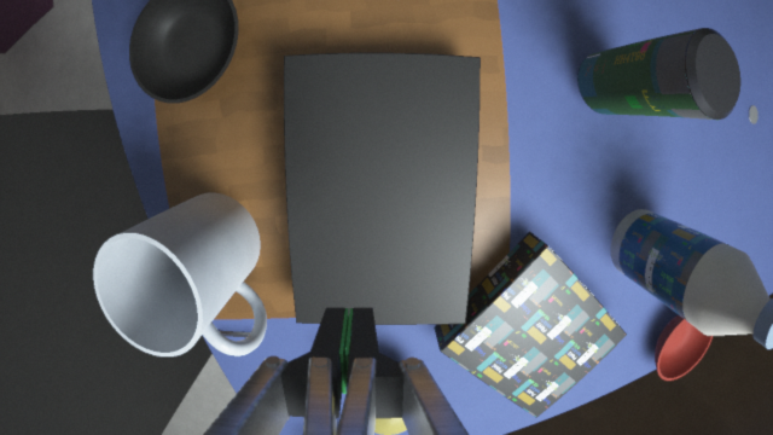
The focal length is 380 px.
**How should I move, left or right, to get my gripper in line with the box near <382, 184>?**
right

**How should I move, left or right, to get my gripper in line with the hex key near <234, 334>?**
left

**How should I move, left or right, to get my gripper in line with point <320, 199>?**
left

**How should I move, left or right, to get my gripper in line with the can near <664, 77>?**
right

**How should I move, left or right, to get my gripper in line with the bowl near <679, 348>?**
right

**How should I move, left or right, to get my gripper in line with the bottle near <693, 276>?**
right

